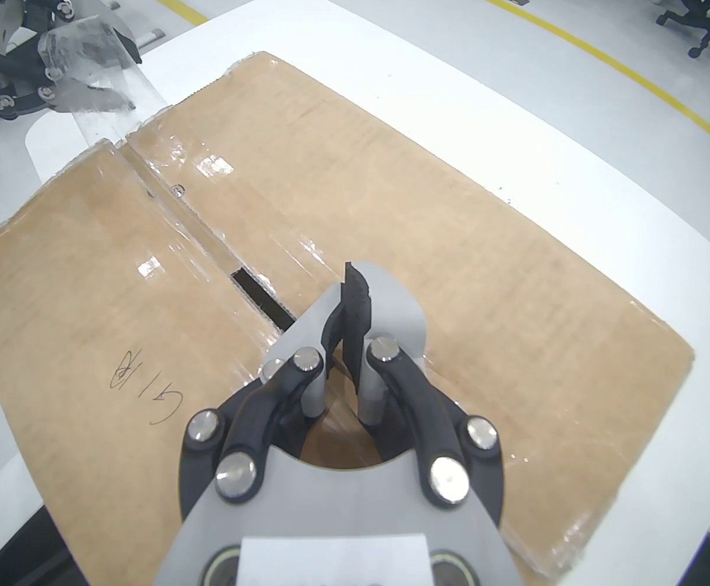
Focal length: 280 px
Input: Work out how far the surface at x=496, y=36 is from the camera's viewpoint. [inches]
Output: Around 56.2 inches
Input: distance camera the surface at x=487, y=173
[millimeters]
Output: Around 354 millimeters
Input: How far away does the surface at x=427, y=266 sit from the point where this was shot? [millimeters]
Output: Around 136 millimeters
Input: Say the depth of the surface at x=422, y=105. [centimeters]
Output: Around 39.5 centimeters
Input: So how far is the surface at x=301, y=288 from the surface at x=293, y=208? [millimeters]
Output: Around 46 millimeters
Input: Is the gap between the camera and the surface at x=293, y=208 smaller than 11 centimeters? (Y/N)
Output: N
